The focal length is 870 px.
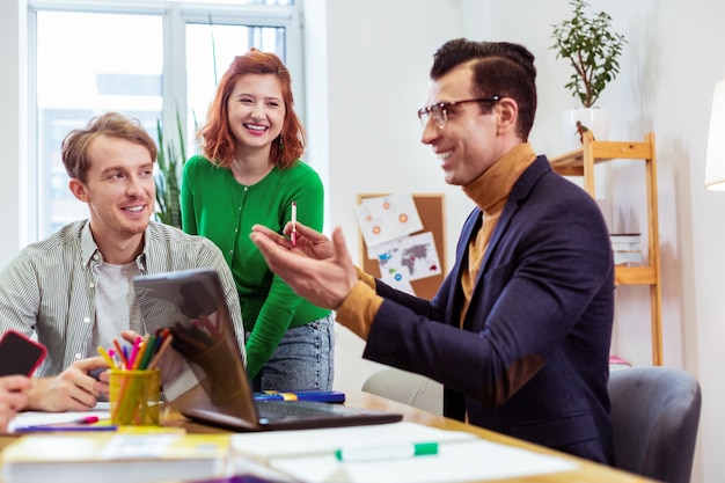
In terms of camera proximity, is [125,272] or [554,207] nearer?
[554,207]

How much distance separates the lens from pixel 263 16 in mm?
4617

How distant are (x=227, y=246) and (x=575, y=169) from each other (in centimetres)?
163

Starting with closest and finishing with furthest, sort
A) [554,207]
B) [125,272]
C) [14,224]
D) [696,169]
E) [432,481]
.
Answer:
[432,481] → [554,207] → [125,272] → [696,169] → [14,224]

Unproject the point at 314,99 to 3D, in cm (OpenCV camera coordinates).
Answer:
(-24, -72, 442)

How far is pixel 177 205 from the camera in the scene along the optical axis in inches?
155

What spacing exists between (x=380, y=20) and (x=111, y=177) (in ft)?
8.05

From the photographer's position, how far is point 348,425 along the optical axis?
3.99ft

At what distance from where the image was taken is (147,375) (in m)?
1.35

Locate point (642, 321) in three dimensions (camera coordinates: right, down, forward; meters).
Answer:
(1.03, 0.29, 3.22)

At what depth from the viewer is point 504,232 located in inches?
60.1

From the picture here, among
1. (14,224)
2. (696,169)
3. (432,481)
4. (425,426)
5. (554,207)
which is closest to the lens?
(432,481)

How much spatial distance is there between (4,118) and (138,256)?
2346mm

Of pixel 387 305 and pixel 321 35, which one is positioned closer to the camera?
pixel 387 305

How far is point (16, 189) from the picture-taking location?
401cm

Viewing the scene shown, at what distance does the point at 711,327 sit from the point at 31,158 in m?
3.24

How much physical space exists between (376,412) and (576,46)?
232cm

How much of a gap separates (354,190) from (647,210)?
150 cm

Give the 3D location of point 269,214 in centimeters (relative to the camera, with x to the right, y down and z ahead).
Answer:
(-25, -7, 239)

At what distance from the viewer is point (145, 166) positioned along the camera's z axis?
2.09 meters

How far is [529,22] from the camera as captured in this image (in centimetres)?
390

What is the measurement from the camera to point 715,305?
2799 mm

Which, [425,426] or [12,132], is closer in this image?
[425,426]
